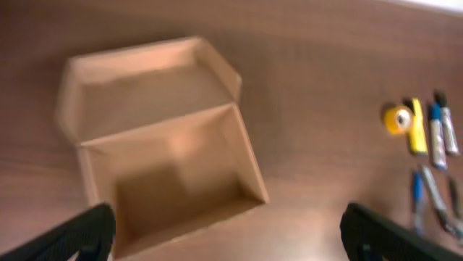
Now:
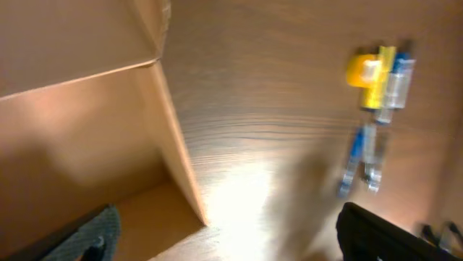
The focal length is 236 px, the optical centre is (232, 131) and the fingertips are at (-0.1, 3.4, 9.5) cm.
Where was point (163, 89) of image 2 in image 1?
[242, 125]
